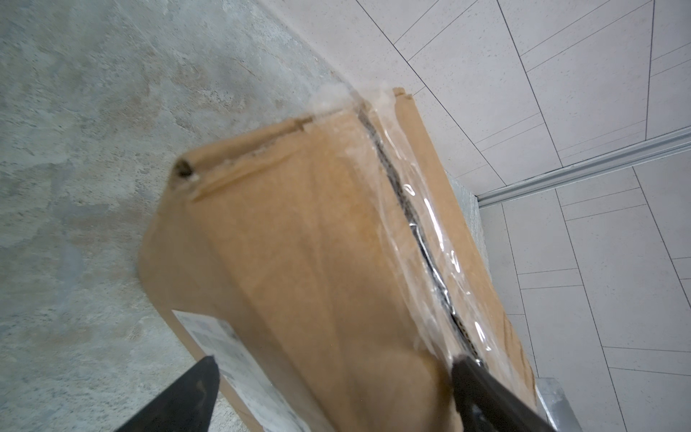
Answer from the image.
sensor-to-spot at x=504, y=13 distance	12.8 inches
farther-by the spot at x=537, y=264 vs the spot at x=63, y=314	19.6 inches
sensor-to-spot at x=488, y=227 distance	29.0 inches
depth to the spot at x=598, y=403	20.0 inches
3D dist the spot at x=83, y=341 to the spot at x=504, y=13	21.1 inches
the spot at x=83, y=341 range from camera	5.5 inches
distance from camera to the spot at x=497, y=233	28.2 inches
